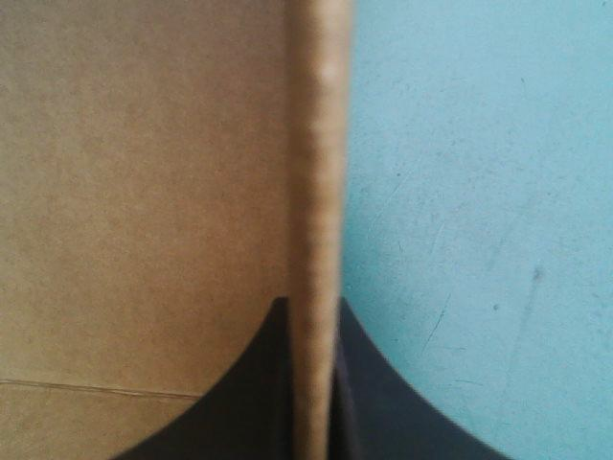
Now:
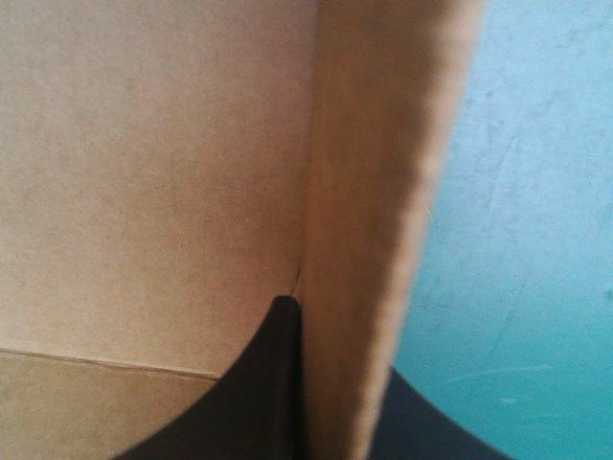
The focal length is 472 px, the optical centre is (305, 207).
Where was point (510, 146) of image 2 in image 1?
[441, 224]
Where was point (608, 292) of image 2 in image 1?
[494, 307]
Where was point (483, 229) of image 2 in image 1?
[427, 265]
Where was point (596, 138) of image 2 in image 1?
[482, 226]
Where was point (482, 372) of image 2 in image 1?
[426, 349]
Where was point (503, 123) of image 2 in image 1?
[437, 213]
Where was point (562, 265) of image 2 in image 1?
[468, 289]
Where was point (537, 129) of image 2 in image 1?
[454, 218]
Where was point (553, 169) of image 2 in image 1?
[462, 238]
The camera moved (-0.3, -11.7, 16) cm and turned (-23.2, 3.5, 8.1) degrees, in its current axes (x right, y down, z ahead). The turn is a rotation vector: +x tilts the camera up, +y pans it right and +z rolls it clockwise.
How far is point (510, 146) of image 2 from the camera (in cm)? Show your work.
Match in image 1: (441, 224)
Lens distortion: small
Without the rotation = (441, 224) rotated by (23.2, -3.5, -8.1) degrees = (406, 7)
Shift in y = 7 - 146 = -139 px
Pixels from centre = 7 - 207 = -200 px
Depth = (focal length * move down - pixels from centre * move ahead) / shift = (472 * (-11.7) - (-200) * 16) / (-139) = (-5522.4 - (-3200)) / (-139) = -2322.4 / (-139) = 16.7 cm
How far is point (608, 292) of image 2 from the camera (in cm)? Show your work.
Match in image 1: (494, 307)
Lens distortion: small
Without the rotation = (494, 307) rotated by (23.2, -3.5, -8.1) degrees = (461, 88)
Shift in y = 88 - 292 = -204 px
Pixels from centre = 88 - 207 = -119 px
Depth = (focal length * move down - pixels from centre * move ahead) / shift = (472 * (-11.7) - (-119) * 16) / (-204) = (-5522.4 - (-1904)) / (-204) = -3618.4 / (-204) = 17.7 cm
